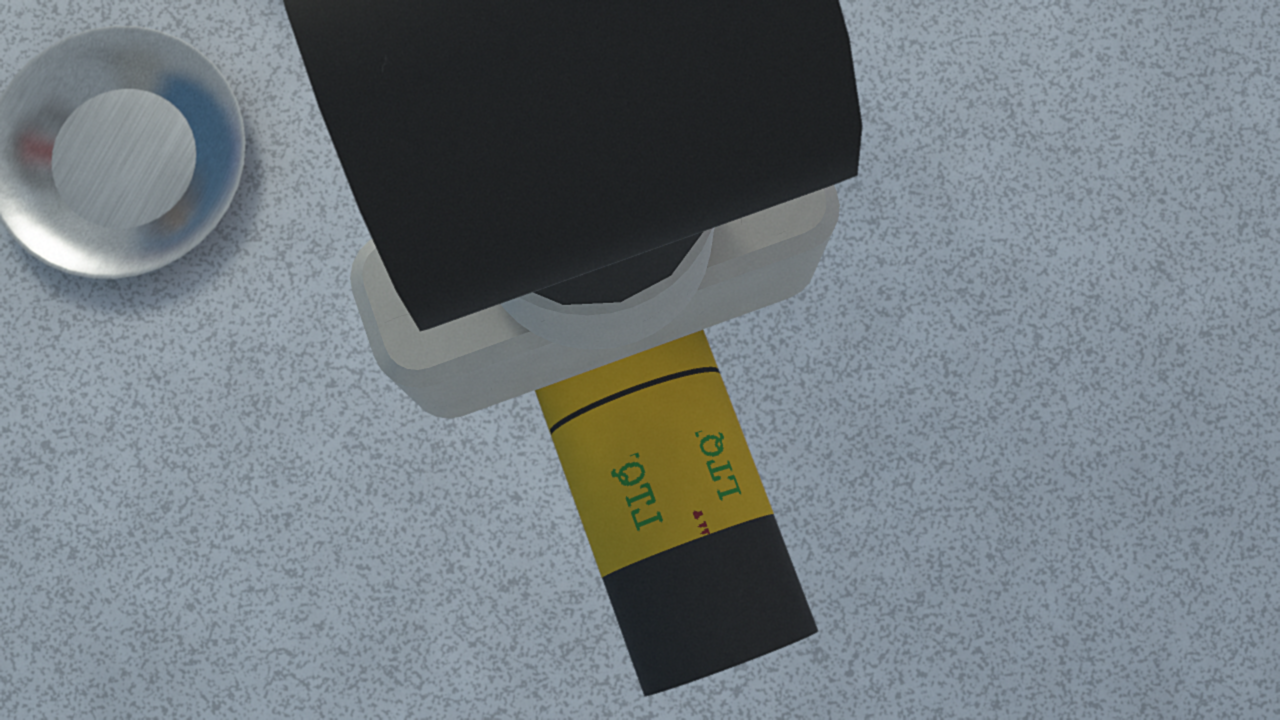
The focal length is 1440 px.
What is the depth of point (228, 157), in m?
0.837
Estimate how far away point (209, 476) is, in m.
0.823
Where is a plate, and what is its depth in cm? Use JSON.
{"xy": [117, 152], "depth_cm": 85.0}
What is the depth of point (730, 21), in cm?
21.7
